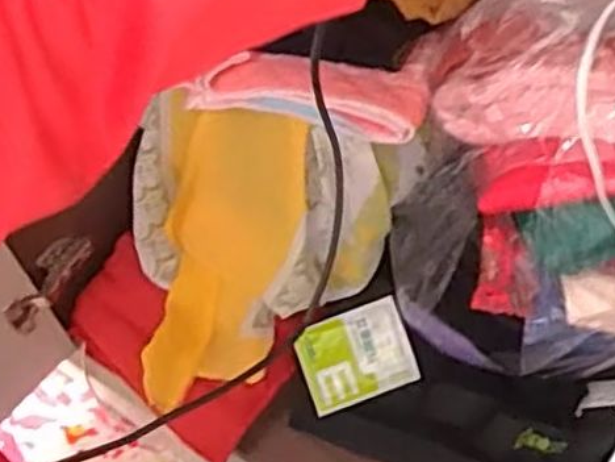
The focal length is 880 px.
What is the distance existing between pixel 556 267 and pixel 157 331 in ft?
1.336

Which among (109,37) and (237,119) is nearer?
(109,37)

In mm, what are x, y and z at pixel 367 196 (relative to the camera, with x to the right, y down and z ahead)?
(55, -32, 811)

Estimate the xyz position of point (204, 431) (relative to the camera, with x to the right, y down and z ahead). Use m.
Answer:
(-0.101, 0.197, 0.872)

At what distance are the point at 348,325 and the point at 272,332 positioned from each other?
77mm

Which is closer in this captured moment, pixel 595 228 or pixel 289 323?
pixel 595 228

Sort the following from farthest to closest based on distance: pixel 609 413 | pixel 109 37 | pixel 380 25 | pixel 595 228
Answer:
pixel 609 413
pixel 380 25
pixel 595 228
pixel 109 37

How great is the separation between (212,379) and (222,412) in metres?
0.035

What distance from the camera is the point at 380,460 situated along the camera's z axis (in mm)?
874

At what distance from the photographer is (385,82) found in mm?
774

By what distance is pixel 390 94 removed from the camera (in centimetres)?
76.0

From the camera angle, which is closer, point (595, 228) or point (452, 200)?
point (595, 228)

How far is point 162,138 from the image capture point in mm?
902

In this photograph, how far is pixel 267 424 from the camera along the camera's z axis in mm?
900

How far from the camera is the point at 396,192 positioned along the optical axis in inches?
33.08

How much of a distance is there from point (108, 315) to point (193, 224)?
134mm

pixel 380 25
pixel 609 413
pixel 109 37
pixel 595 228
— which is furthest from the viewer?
pixel 609 413

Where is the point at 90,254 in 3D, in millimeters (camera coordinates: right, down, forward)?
(-226, 25, 927)

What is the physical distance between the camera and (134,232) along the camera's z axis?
936 mm

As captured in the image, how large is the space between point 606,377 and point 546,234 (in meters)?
0.255

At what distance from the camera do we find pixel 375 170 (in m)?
0.795

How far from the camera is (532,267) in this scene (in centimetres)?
76.1

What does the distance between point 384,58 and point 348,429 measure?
0.368m
